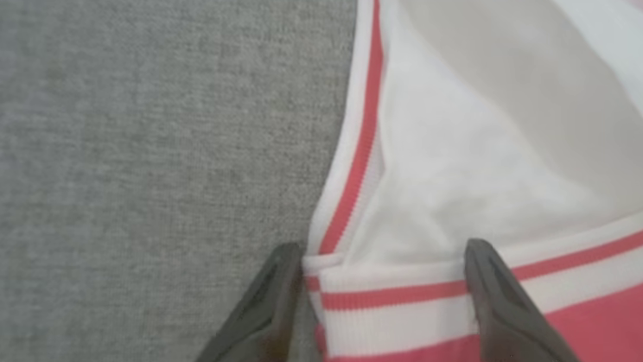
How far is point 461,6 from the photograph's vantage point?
0.121 metres

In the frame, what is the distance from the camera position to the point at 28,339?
0.088m

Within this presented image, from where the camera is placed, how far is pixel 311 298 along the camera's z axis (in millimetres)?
98

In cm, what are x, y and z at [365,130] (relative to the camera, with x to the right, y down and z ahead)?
(1.1, -1.3, 10.7)

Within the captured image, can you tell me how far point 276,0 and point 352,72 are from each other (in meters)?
0.026

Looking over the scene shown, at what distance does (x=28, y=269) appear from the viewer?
9.1 centimetres

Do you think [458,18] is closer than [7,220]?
No

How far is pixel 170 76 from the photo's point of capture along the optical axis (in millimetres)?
105

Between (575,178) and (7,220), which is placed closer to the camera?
(7,220)

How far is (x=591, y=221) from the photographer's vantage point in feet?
0.362

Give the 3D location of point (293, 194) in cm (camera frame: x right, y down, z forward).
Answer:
(-0.6, 0.3, 10.0)

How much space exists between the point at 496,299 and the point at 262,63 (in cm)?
7.7

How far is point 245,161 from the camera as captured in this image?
0.101 m

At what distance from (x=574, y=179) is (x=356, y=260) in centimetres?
7.0

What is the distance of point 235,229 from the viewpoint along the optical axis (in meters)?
0.097

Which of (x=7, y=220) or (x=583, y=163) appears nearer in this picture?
(x=7, y=220)

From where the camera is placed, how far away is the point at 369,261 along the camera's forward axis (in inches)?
3.92

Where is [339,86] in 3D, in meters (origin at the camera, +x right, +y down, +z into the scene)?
(0.005, -0.024, 0.109)

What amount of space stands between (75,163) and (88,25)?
0.108ft

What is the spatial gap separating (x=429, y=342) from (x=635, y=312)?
6.1 cm

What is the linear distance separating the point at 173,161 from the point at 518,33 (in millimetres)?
99
